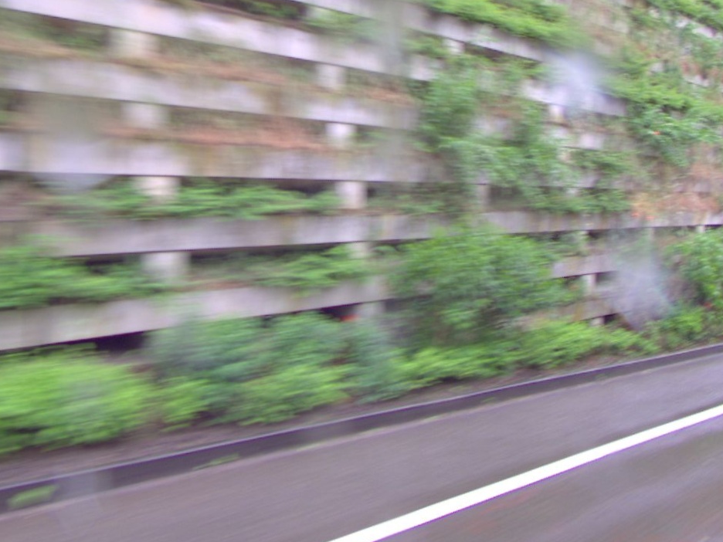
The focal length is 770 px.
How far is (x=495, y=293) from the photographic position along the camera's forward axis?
7948mm

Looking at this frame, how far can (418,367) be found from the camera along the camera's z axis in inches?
261

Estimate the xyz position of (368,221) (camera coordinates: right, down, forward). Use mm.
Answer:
(59, -477, 7848)

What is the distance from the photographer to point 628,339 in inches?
381

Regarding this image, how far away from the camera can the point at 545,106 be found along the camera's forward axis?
11.6m

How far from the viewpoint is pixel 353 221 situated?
25.1ft

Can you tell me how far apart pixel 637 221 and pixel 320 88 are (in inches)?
278

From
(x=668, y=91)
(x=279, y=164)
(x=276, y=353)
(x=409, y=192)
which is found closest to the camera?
(x=276, y=353)

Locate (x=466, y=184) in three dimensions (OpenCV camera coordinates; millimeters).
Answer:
(1151, -938, 8817)

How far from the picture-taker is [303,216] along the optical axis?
23.4 feet

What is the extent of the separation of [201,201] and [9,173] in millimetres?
1538

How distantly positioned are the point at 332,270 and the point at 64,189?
8.82 feet

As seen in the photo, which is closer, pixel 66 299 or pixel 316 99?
pixel 66 299

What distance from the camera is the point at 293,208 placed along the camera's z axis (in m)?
7.01

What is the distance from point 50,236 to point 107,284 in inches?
20.1

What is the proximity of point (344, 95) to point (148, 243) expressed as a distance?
113 inches

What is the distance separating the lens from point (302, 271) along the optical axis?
6.93 meters

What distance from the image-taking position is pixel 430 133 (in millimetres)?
8928

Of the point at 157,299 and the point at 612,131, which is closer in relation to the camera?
the point at 157,299

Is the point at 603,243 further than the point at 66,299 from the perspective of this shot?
Yes

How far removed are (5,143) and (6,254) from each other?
0.78 metres

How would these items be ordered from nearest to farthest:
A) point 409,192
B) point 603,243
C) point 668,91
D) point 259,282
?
point 259,282 → point 409,192 → point 603,243 → point 668,91

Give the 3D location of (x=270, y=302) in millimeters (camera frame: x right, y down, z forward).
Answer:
(-803, 264, 6704)
